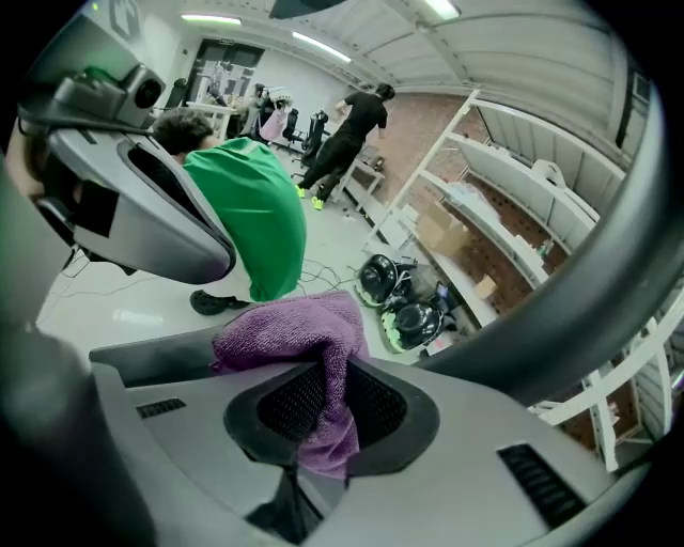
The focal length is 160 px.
1. Measure how far the point at <305, 265> and the point at <364, 182> are from each other. Measure in m. Just the number.
2.34
2. Measure how far the point at <414, 293> and the point at <328, 184> are from each other. Measure in m. Just the number.
1.68
3. Measure how far the point at <429, 238> and the point at <237, 184> are from each other. Measure in m. Just the number.
1.09
